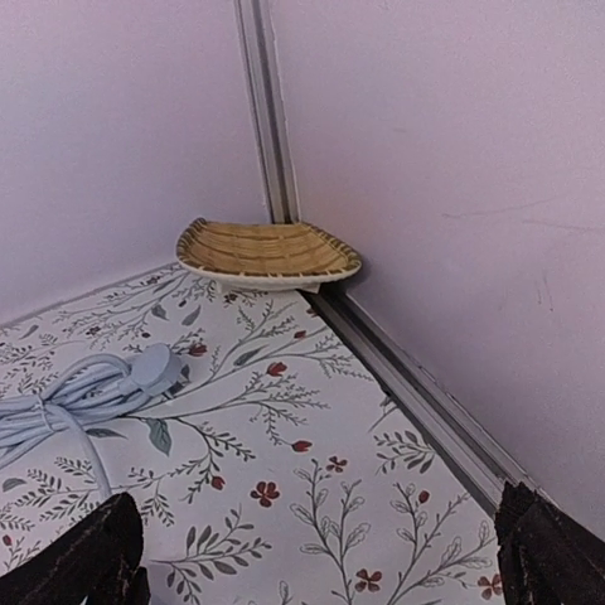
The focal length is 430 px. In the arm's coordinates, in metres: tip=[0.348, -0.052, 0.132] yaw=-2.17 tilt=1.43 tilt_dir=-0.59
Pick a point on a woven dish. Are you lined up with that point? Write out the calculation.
Woven dish: at (250, 257)
Going straight down, the gripper lands: below the picture
Error right in the picture ~ -0.078 m
Error up in the picture ~ 0.348 m
Picture right, in the arm's axes = (cos(yaw), sin(yaw)) = (cos(-2.17), sin(-2.17)) = (-0.564, -0.826)
Picture up, in the arm's axes = (-sin(yaw), cos(yaw)) = (0.826, -0.564)
Move = error right * picture right + error up * picture up = -0.078 * (-0.564, -0.826) + 0.348 * (0.826, -0.564) = (0.331, -0.132) m
Goal = tip + move = (0.348, -0.052) + (0.331, -0.132) = (0.679, -0.184) m
Distance to move = sqrt(0.331**2 + (-0.132)**2) = 0.356 m
Lined up (within 0.02 m)? 0.356 >= 0.02, so no
